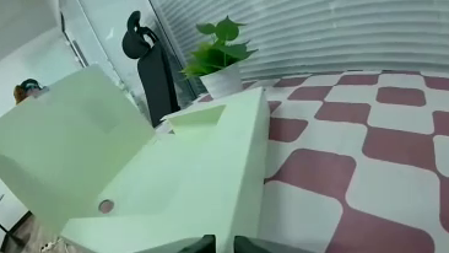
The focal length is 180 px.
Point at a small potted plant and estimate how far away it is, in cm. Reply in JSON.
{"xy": [214, 60], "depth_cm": 42.4}
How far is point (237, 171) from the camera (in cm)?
16.2
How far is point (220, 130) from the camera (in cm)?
23.9
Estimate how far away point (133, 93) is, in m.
1.176
